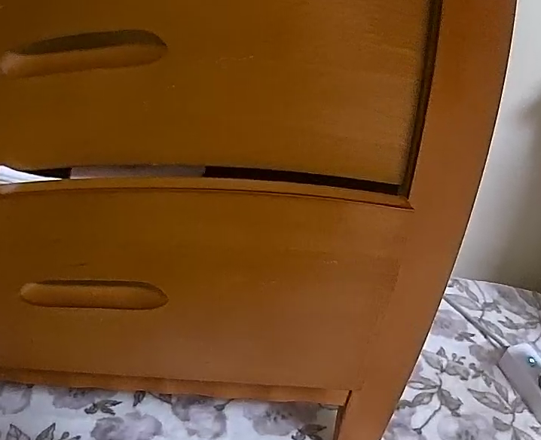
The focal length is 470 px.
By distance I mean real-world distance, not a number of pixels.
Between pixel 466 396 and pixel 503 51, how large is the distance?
399 mm

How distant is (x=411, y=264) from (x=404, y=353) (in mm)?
78

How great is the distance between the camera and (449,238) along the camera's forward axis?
11.36 inches

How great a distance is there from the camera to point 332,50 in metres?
0.245

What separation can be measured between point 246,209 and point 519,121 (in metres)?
0.552

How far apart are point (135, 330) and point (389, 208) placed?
0.183 metres

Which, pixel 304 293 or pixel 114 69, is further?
pixel 304 293

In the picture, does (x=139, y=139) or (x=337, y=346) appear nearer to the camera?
(x=139, y=139)

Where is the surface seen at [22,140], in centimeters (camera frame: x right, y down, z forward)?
(-14.8, -5.9, 25.8)

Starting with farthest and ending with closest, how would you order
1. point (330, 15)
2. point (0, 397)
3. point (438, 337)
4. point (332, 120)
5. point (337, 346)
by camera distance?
point (438, 337)
point (0, 397)
point (337, 346)
point (332, 120)
point (330, 15)

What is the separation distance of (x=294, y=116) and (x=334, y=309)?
0.126 metres

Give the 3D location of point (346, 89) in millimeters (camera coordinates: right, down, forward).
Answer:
(44, -76, 255)

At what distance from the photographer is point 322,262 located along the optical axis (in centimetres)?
28.1

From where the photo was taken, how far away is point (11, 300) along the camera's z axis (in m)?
0.279

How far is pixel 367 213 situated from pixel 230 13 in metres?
0.134

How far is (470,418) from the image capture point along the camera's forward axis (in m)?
0.454

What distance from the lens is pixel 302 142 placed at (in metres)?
0.270

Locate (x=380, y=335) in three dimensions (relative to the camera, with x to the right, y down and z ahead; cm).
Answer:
(7.9, 7.8, 31.8)

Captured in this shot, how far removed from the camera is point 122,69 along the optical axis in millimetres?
245

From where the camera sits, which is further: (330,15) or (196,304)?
(196,304)

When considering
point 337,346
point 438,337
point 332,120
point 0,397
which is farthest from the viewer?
point 438,337

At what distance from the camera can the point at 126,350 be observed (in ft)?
0.998

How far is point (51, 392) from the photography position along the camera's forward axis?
42.4cm
